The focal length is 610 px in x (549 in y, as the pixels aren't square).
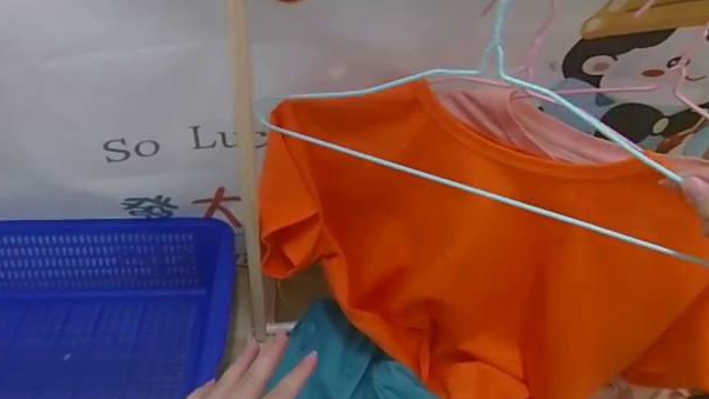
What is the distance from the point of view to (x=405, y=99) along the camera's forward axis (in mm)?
512

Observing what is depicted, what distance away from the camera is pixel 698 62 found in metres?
0.538

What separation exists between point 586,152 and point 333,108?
0.769ft

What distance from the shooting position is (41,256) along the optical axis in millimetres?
705

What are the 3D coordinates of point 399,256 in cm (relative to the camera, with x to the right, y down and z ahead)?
(4.5, 6.3, 61.1)

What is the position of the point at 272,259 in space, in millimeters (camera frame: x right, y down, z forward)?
(-81, 66, 608)

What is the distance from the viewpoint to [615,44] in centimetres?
51.8

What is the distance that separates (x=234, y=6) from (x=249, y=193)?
0.186 metres

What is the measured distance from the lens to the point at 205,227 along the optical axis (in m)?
0.699

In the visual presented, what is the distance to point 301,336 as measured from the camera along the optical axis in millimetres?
672

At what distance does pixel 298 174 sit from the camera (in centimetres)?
58.0

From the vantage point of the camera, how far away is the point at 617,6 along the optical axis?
47.6 cm

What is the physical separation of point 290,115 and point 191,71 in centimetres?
9.8

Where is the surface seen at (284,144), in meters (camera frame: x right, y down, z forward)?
(-0.067, -0.059, 0.578)

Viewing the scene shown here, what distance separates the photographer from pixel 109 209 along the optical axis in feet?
2.187
